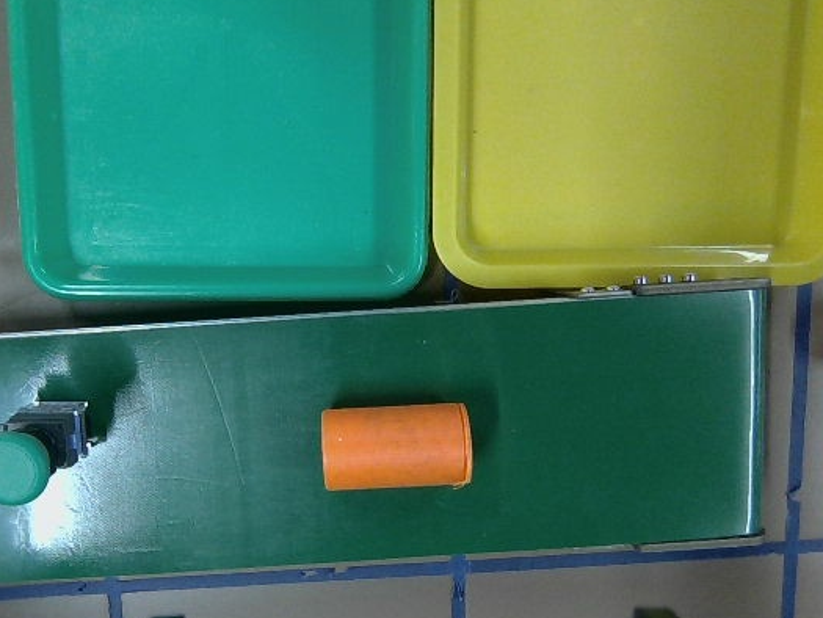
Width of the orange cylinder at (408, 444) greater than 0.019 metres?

Yes

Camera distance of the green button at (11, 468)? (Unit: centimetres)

36.8 centimetres

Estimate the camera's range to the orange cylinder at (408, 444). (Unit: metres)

0.398 metres

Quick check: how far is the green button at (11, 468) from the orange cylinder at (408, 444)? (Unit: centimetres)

20.5 centimetres

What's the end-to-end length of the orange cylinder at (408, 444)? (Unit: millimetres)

81 millimetres

